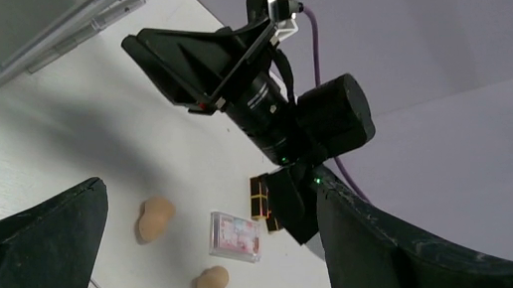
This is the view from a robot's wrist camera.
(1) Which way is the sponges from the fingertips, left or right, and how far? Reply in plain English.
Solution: Close to 8.1 centimeters to the left.
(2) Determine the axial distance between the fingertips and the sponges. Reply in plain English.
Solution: I'd say 14.8 centimeters.
